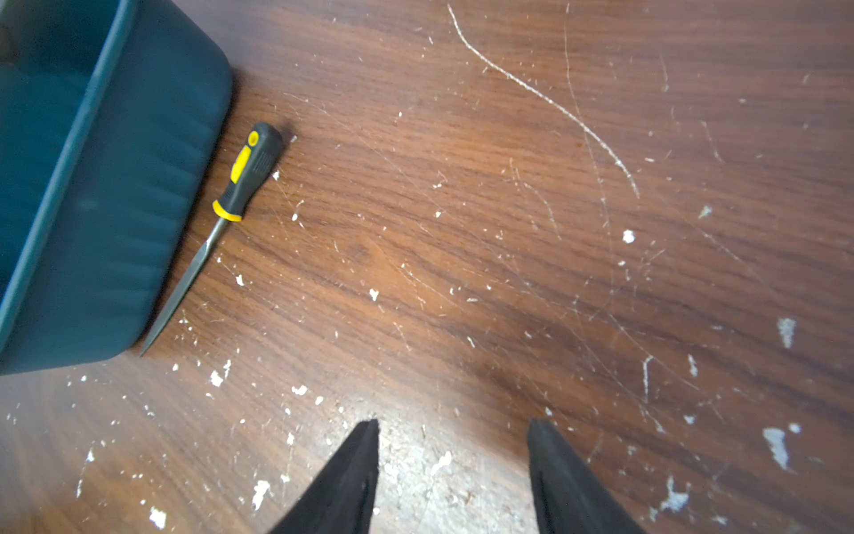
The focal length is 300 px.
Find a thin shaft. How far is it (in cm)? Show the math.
Location: (197, 264)
Opposite edges: (140, 355), (225, 219)
Size in the image = √((225 - 140)² + (355 - 219)²) = 160 px
Actual size ≈ 11.2 cm
Depth = focal length · actual size / size in the image = 300 · 11.2 / 160 = 21.0 cm
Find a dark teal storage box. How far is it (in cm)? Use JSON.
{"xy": [117, 76], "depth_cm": 15.8}
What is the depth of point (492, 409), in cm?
13.4
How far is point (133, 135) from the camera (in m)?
0.170
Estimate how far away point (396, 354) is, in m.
0.153
